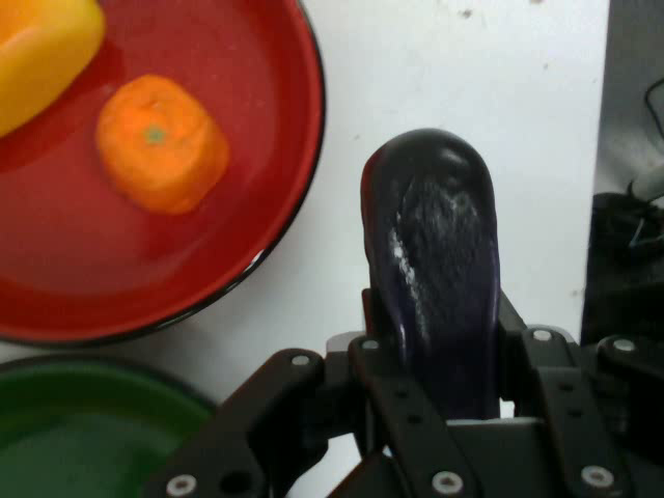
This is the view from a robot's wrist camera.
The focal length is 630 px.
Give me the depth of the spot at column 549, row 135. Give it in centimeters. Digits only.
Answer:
35.0
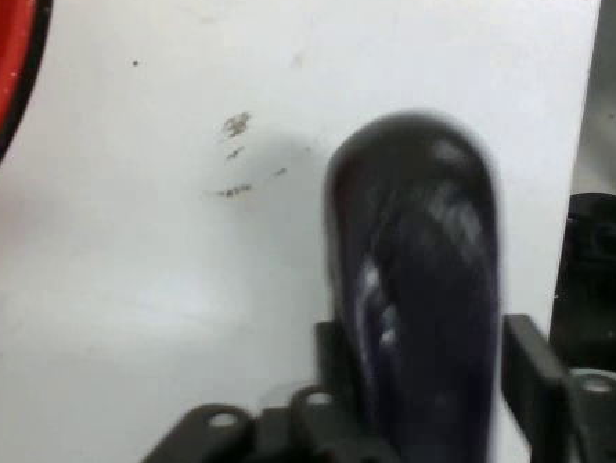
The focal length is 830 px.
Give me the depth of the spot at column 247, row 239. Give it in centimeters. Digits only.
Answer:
22.8
